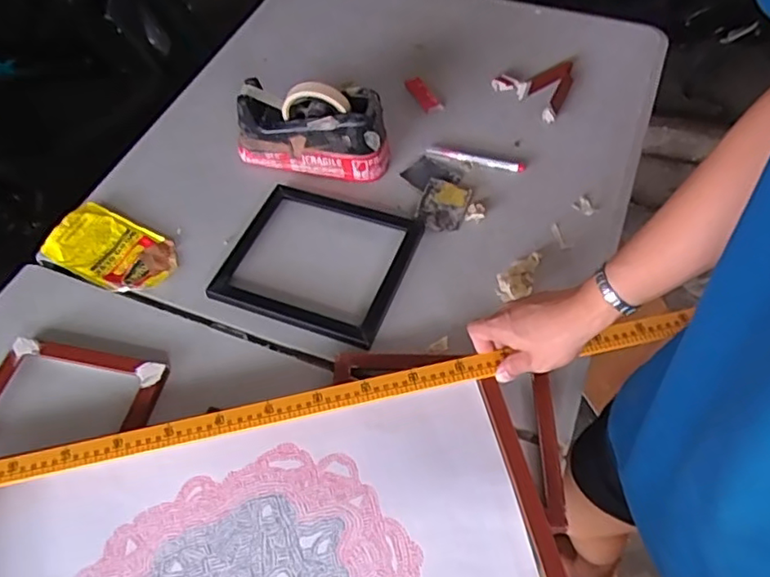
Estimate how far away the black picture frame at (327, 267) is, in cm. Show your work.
Endpoints: (240, 237), (397, 289)
Physical size ~ 20.6 cm
Size in the image = sqrt((397 - 240)**2 + (289 - 237)**2) = 165 px
Focal length ~ 600 px
Depth = focal length * physical size / size in the image = 600 * 20.6 / 165 = 74.9 cm
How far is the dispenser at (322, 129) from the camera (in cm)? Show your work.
Endpoints: (236, 117), (387, 136)
Physical size ~ 20.5 cm
Size in the image = sqrt((387 - 236)**2 + (136 - 117)**2) = 152 px
Depth = focal length * physical size / size in the image = 600 * 20.5 / 152 = 80.9 cm
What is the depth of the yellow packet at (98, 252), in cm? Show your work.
Endpoints: (56, 225), (166, 277)
Physical size ~ 15.5 cm
Size in the image = sqrt((166 - 56)**2 + (277 - 225)**2) = 122 px
Depth = focal length * physical size / size in the image = 600 * 15.5 / 122 = 76.2 cm
